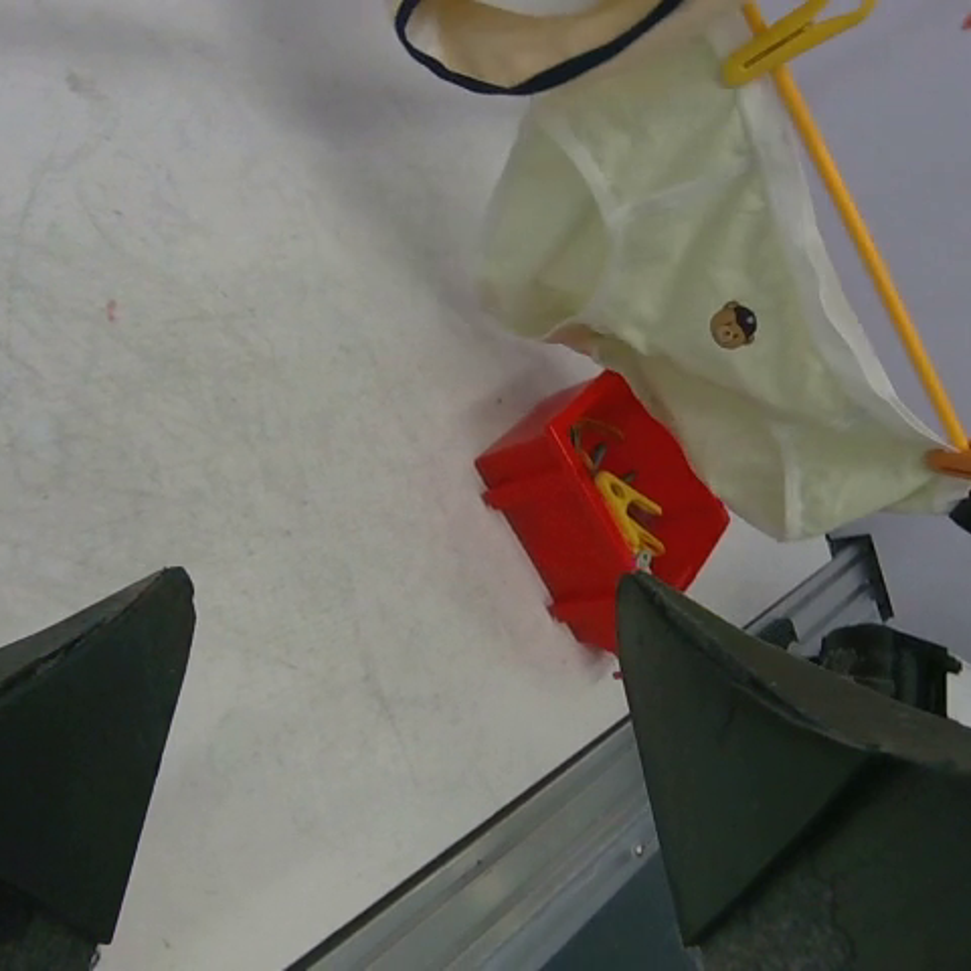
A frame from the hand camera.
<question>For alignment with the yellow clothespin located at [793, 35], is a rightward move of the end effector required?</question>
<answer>Yes</answer>
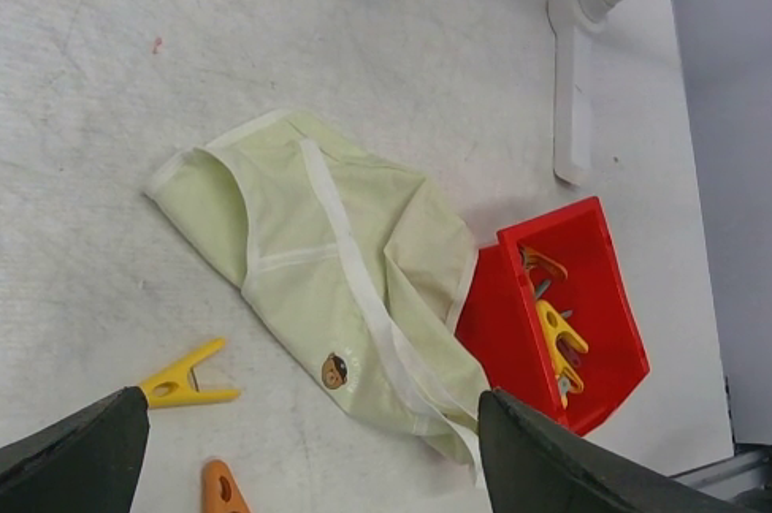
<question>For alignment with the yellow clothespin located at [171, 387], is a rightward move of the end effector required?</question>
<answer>No</answer>
